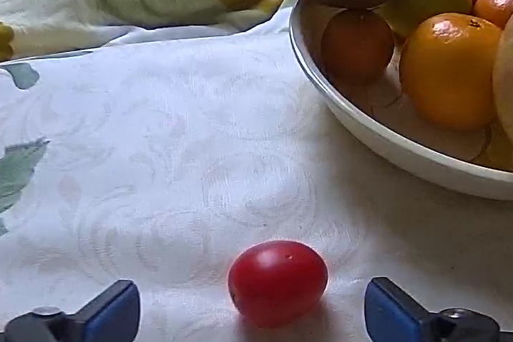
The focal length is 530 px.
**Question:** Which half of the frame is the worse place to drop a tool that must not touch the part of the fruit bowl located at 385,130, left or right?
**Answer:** Right.

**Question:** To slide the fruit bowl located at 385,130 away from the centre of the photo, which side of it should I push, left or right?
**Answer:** Left.

